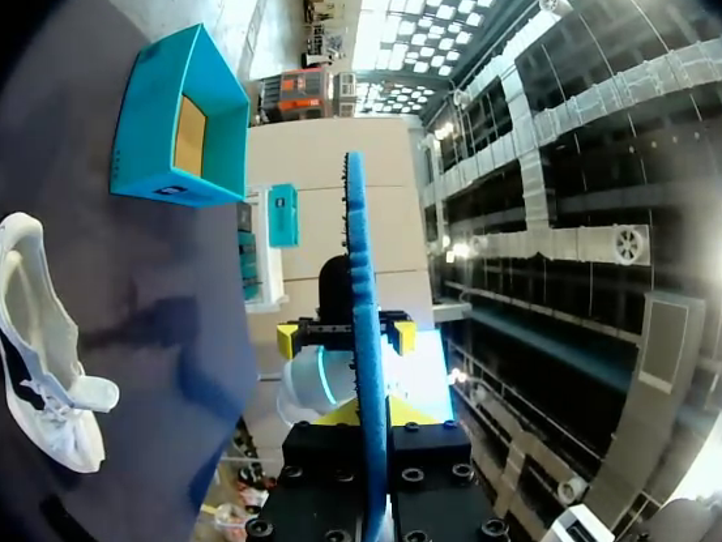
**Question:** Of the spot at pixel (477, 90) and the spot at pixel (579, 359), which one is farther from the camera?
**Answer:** The spot at pixel (477, 90).

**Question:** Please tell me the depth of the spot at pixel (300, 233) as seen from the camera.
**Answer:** Approximately 2.30 metres.

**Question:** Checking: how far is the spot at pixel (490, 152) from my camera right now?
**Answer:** Approximately 4.76 metres.

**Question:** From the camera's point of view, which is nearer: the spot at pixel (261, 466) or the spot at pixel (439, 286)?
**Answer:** The spot at pixel (261, 466).

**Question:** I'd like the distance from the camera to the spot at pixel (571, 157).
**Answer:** Approximately 3.09 metres.

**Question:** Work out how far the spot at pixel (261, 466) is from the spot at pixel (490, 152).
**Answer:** Approximately 6.22 metres.

